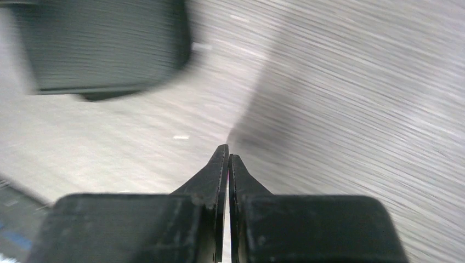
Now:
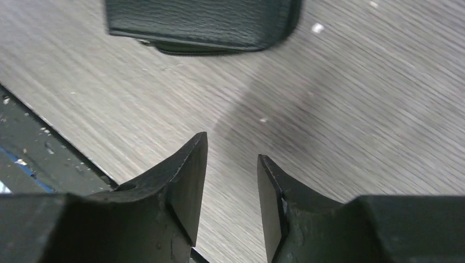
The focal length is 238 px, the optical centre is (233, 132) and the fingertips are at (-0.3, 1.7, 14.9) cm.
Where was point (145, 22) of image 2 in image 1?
[64, 79]
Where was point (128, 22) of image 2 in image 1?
[50, 82]
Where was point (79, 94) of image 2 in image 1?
[23, 145]
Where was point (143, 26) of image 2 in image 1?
[63, 83]
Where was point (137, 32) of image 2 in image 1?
[62, 88]
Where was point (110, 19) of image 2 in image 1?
[38, 83]
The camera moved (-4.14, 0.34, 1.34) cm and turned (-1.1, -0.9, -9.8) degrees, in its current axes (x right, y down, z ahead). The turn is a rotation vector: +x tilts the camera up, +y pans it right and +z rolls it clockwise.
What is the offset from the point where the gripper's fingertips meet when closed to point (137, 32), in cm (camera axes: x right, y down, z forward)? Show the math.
In image 1: (62, 88)
Lens distortion: small
Corrected for the turn = (62, 88) rotated by (1.1, 0.9, 9.8) degrees = (77, 56)
Parallax in x = 77 − 137 = -60 px
Pixels from centre = 77 − 233 = -156 px
Depth = (focal length × move right − pixels from centre × move ahead) ÷ parallax = (238 × (-4.14) − (-156) × 1.34) ÷ (-60) = (-985.32 − (-209.04)) ÷ (-60) = -776.28 ÷ (-60) = 12.9 cm
Right of the camera = (x − centre x) × depth ÷ focal length = (137 − 233) × 12.9 ÷ 238 = -5.2 cm
Down from the camera = (y − centre y) × depth ÷ focal length = (32 − 132) × 12.9 ÷ 238 = -5.4 cm
From the fingertips = (right, down, depth) − fingertips = (-5.2, -5.4, 12.9) − (-0.3, 1.7, 14.9) = (-4.9, -7.1, -2.0) cm
Between the fingers? no
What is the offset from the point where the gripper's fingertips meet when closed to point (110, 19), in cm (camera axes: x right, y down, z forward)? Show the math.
In image 1: (38, 83)
Lens distortion: small
Corrected for the turn = (38, 83) rotated by (1.1, 0.9, 9.8) degrees = (55, 47)
Parallax in x = 55 − 110 = -55 px
Pixels from centre = 55 − 233 = -178 px
Depth = (focal length × move right − pixels from centre × move ahead) ÷ parallax = (238 × (-4.14) − (-178) × 1.34) ÷ (-55) = (-985.32 − (-238.52)) ÷ (-55) = -746.8 ÷ (-55) = 13.6 cm
Right of the camera ≈ -7.1 cm
Down from the camera ≈ -6.6 cm
From the fingertips = (right, down, depth) − fingertips = (-7.1, -6.6, 13.6) − (-0.3, 1.7, 14.9) = (-6.8, -8.3, -1.3) cm
Between the fingers? no
